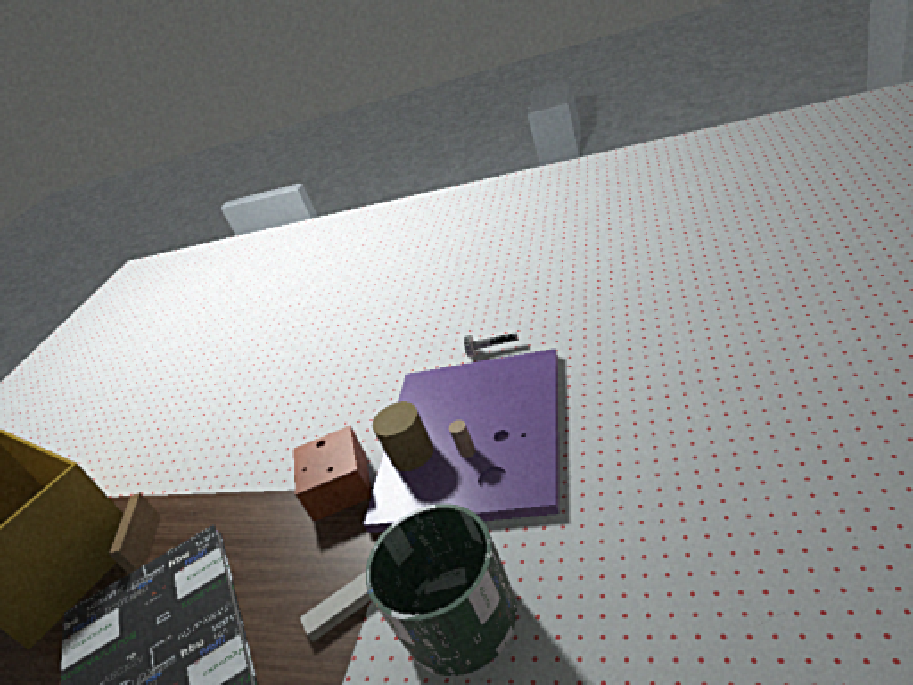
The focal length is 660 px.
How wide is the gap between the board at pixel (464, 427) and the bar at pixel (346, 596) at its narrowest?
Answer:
34 mm
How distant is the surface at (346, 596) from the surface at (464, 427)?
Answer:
166 mm
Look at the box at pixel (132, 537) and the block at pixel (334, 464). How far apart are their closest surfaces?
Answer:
164 mm
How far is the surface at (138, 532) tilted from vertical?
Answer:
0 deg
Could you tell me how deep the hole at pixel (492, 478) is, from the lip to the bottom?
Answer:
4 mm
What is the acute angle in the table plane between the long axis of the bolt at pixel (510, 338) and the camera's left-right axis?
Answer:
4 deg
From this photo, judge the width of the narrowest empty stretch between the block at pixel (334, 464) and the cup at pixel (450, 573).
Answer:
113 mm
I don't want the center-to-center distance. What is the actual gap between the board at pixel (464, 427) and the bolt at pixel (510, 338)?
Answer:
16 mm
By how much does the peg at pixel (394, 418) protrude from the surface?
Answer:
46 mm
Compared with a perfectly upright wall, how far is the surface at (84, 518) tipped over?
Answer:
0 deg
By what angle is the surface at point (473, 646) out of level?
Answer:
88 deg
